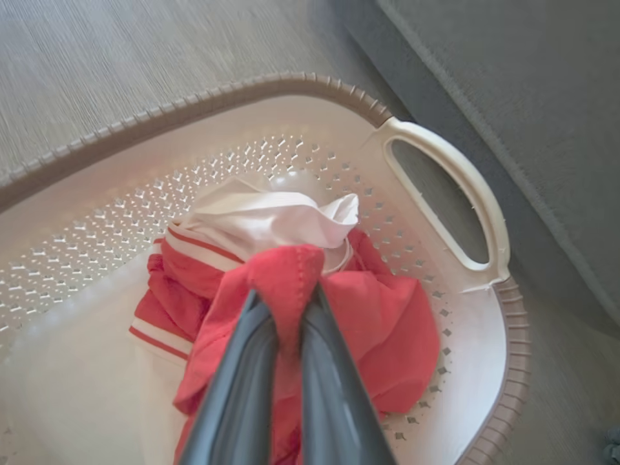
> What depth does the camera see the basket at (143,123) at?
A) 5.7 in B) 11.0 in
A) 5.7 in
> What depth does the camera see the spot at (29,231) at?
A) 2.1 in B) 5.6 in C) 3.4 in D) 9.1 in
B) 5.6 in
> What depth does the camera see the seat at (562,130) at?
A) 8.5 in B) 17.7 in
A) 8.5 in
> What depth does the camera see the spot at (98,363) at?
A) 7.8 in B) 13.6 in
A) 7.8 in
